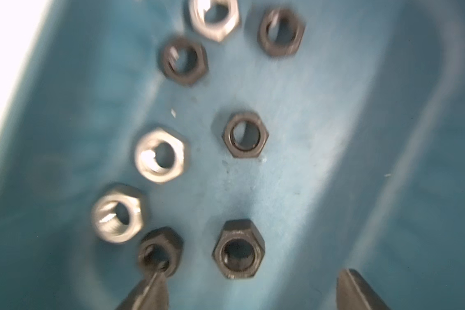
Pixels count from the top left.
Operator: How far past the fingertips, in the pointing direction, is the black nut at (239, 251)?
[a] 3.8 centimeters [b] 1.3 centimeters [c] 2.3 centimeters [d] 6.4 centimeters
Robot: a
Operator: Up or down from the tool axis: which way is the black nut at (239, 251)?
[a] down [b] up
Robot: a
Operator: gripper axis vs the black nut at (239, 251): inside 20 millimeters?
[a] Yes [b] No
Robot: b
